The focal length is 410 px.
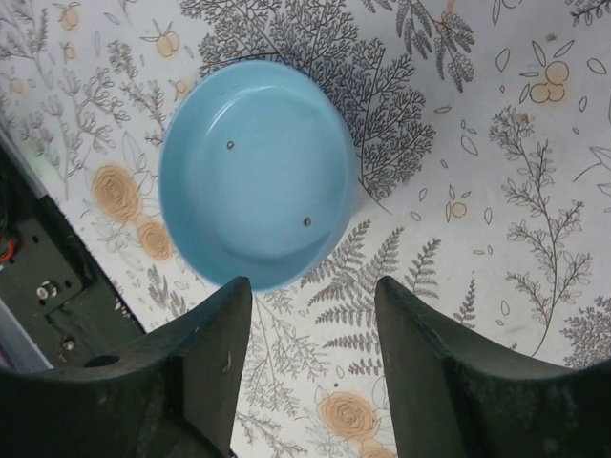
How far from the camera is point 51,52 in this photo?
0.260 m

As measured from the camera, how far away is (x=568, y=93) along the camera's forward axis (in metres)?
0.173

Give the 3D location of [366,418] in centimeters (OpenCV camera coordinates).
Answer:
(4.0, 12.5, 26.9)

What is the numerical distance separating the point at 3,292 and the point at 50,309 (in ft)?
0.194

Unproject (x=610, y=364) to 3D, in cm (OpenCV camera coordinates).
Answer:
(2.6, 1.2, 3.5)

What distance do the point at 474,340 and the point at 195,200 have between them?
0.183m

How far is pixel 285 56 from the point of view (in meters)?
0.210

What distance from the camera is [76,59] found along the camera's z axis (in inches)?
10.03

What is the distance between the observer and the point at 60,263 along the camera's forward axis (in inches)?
12.14

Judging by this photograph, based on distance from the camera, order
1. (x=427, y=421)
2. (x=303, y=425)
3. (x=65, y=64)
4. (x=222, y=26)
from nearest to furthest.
1. (x=427, y=421)
2. (x=222, y=26)
3. (x=65, y=64)
4. (x=303, y=425)

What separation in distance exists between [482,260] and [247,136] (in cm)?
14.0

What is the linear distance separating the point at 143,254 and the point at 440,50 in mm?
225

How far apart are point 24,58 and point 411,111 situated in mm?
248

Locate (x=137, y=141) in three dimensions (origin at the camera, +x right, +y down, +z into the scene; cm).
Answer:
(-10.4, -5.4, 25.9)

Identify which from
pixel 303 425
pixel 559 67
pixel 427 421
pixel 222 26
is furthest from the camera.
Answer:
pixel 303 425

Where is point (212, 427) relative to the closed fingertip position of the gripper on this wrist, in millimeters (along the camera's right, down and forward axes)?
(-24, 26, -55)

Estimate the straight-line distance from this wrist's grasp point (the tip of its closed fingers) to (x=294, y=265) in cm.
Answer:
5.3

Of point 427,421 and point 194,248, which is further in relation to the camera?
point 194,248

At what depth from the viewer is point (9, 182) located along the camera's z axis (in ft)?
0.980

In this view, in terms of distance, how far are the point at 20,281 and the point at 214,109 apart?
23.7cm

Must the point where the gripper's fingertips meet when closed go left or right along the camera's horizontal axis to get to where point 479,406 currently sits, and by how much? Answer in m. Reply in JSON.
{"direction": "right", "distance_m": 0.021}

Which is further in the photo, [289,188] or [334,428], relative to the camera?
[334,428]

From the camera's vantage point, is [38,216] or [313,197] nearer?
[313,197]

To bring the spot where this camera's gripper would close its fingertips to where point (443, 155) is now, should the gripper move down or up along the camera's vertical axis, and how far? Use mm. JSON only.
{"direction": "up", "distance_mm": 56}

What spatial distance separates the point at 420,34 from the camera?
186 millimetres

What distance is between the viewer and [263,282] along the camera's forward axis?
0.204 m

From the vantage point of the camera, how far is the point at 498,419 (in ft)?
0.166
